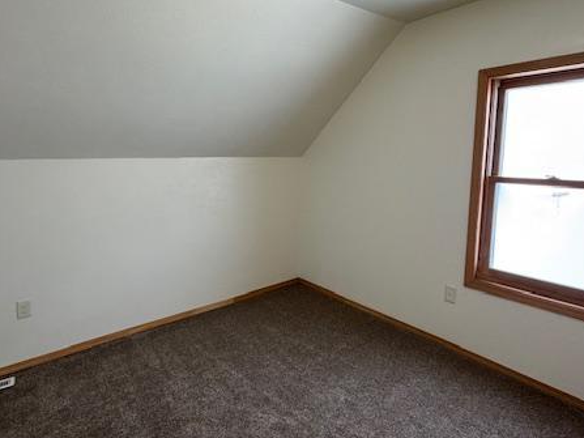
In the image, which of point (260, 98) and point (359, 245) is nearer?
point (260, 98)

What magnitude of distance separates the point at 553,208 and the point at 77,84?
2775 mm

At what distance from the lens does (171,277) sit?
2901 mm

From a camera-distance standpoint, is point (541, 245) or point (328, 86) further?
point (328, 86)

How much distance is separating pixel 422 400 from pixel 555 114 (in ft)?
5.87

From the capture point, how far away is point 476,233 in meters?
2.47

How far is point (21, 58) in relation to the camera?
5.11ft

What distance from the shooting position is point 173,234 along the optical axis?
2850 mm

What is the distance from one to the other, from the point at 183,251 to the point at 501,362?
2325 millimetres

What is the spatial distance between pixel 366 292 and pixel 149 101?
7.52 feet

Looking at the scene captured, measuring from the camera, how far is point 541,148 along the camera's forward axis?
2.21 m

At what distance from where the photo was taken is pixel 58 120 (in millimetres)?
1950

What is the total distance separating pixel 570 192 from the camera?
7.03 ft

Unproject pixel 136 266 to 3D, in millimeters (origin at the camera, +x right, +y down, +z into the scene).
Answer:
(-1166, 340, 2674)

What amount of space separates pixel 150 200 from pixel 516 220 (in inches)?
98.1

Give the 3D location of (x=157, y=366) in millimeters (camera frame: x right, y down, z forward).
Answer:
(-858, 919, 2332)

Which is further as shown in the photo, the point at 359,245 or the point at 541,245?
the point at 359,245

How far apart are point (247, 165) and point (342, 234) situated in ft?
3.51

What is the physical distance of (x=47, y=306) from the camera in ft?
7.55

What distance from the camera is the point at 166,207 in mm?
2773

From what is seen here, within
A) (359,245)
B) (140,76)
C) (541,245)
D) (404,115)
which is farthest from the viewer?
(359,245)

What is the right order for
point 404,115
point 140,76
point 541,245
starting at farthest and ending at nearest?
point 404,115, point 541,245, point 140,76

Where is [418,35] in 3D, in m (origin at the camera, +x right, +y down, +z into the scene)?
(0.90, -1.32, 2.55)
